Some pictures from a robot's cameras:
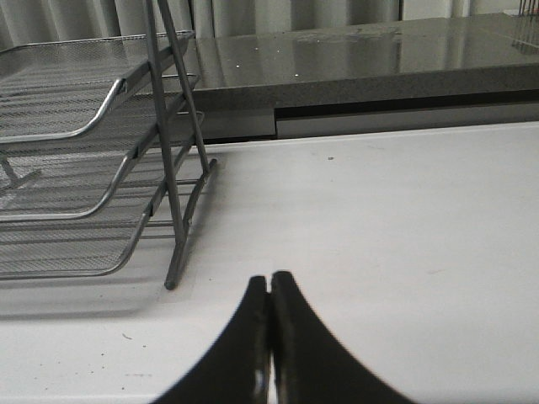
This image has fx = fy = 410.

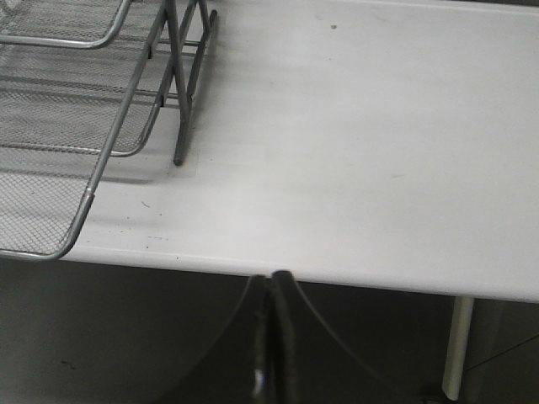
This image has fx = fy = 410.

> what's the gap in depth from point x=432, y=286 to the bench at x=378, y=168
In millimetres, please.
73 mm
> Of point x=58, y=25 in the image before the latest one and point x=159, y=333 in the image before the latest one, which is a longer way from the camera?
Point x=58, y=25 in the image before the latest one
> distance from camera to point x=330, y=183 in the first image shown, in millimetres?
545 mm
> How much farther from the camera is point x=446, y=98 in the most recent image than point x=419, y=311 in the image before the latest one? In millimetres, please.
191 mm
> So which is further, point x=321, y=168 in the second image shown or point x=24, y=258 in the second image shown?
Point x=321, y=168 in the second image shown
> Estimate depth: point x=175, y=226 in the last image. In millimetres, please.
421 mm
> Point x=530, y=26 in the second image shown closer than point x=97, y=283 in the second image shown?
Yes
